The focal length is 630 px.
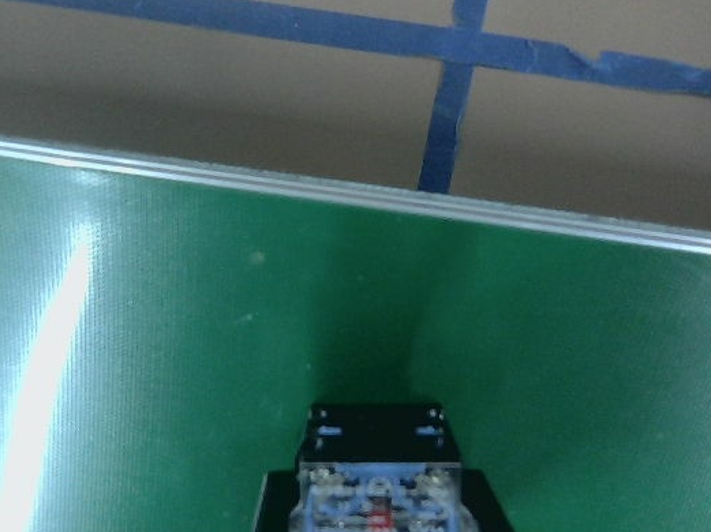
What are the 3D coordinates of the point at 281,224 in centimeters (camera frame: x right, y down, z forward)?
(-1.6, -0.9, 14.0)

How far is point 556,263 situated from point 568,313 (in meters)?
0.01

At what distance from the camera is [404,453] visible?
13.5cm

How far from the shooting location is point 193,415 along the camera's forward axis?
0.498 ft

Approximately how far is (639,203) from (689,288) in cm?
7.2

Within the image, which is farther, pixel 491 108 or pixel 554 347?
pixel 491 108

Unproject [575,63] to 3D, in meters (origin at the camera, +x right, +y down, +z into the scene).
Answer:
(0.067, -0.062, 0.198)

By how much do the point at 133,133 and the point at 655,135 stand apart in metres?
0.17

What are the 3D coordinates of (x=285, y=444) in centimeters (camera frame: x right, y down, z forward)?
(-1.7, 4.3, 15.3)

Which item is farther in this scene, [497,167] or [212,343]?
[497,167]

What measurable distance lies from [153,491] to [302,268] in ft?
0.23

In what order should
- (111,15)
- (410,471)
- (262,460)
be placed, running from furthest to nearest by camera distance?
(111,15) > (262,460) > (410,471)

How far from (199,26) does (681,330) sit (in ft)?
0.52

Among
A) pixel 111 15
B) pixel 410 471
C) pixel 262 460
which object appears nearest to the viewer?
pixel 410 471

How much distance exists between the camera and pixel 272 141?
20.4 cm

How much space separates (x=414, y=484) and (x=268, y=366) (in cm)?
4.3

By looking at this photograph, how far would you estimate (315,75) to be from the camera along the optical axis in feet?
0.65

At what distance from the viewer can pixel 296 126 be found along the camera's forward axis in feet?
0.67

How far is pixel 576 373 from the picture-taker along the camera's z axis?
5.86 inches

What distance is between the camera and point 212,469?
15.5 cm

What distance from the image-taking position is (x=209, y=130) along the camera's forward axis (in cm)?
20.4

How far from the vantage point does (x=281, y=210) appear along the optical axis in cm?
14.0

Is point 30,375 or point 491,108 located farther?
point 491,108
